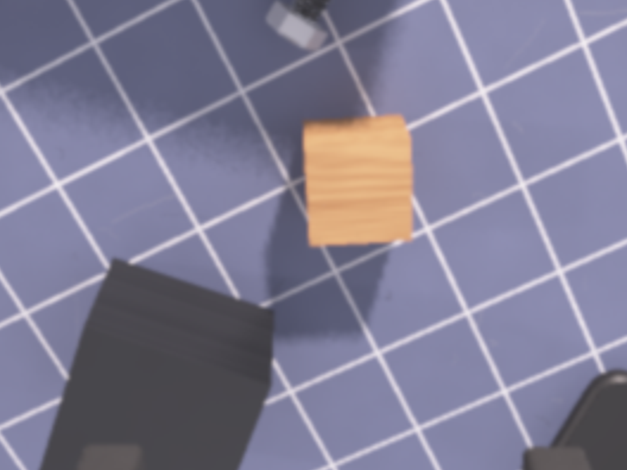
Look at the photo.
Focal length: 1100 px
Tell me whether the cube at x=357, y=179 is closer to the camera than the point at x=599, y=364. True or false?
True
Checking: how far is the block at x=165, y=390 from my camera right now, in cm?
31.5
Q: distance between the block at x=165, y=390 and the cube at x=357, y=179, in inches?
3.3
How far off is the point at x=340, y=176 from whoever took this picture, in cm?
32.2
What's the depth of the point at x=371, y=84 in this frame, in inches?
13.6
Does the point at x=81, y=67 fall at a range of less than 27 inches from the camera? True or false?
True
